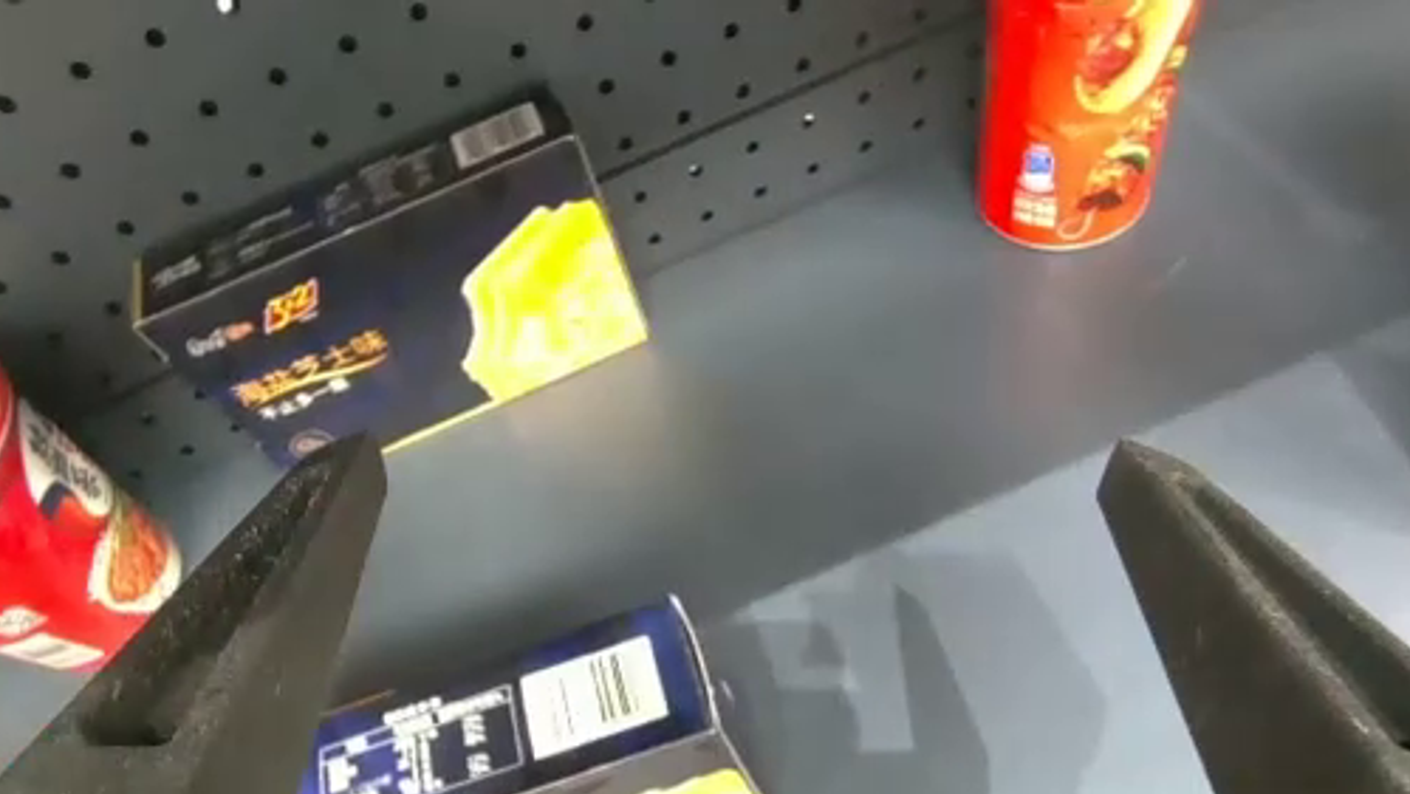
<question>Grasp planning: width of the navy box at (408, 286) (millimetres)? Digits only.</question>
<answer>105</answer>
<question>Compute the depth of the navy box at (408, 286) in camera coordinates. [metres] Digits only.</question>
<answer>0.326</answer>
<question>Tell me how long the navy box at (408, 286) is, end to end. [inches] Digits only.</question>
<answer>6.2</answer>
